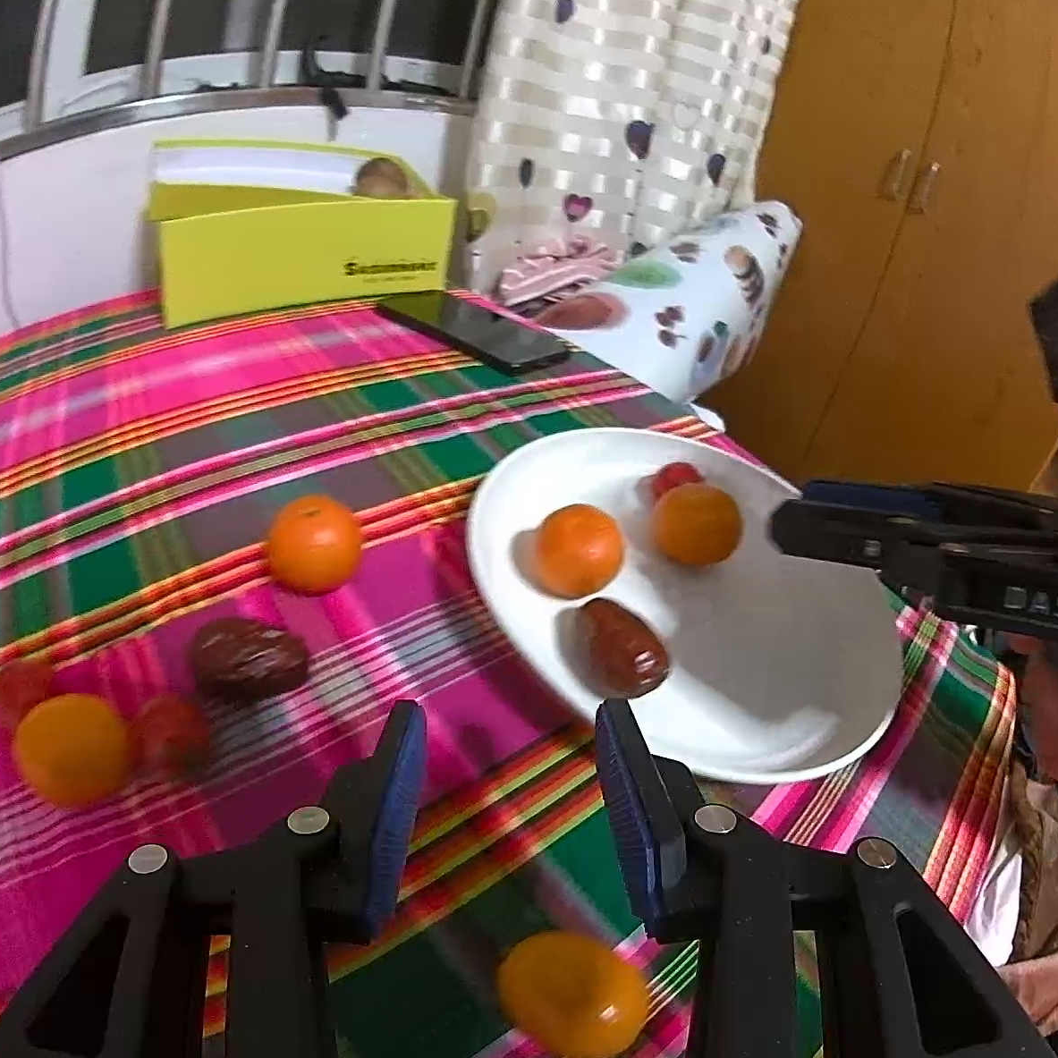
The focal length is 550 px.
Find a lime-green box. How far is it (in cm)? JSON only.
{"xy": [239, 248], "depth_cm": 35.0}
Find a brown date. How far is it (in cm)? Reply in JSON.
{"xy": [626, 659], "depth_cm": 17.1}
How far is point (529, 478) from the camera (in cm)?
24.2
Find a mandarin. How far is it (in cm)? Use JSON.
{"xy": [577, 542], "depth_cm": 19.9}
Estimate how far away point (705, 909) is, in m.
0.063
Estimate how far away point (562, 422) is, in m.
0.324
